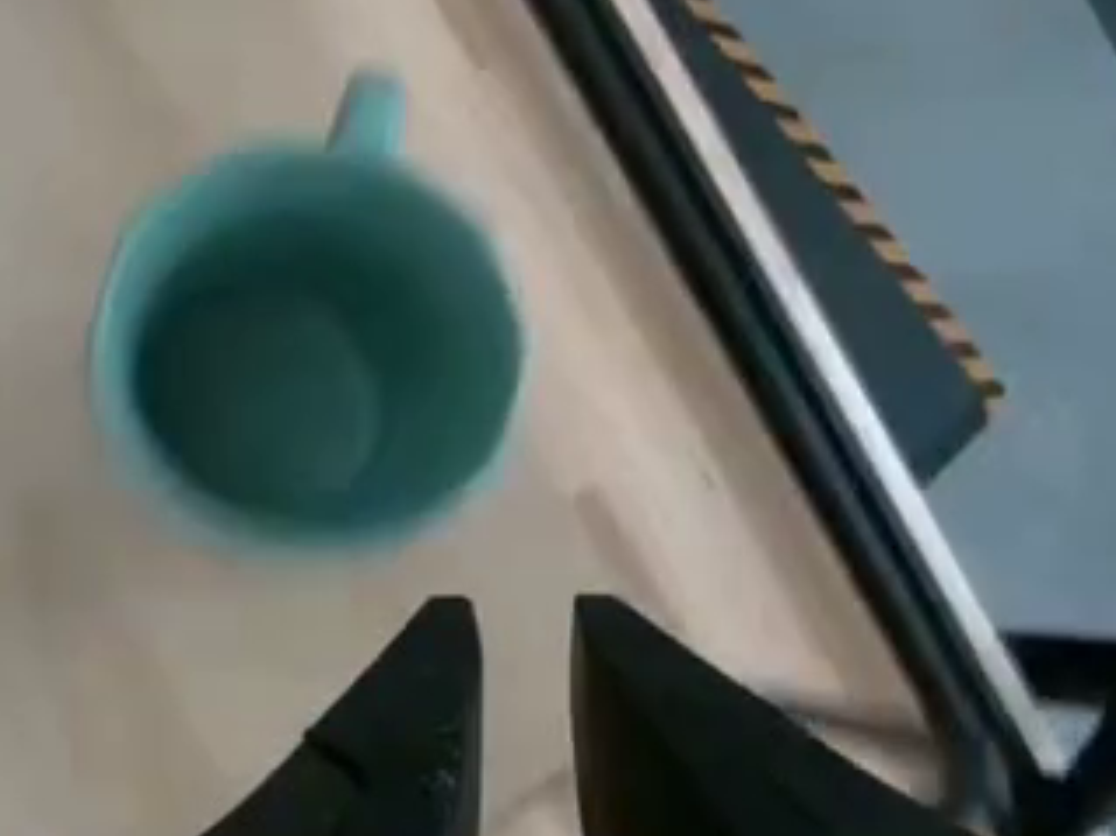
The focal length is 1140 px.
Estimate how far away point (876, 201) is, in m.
1.485
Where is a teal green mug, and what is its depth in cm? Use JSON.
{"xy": [309, 330], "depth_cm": 32.9}
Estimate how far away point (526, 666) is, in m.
0.338
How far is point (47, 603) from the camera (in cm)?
30.5
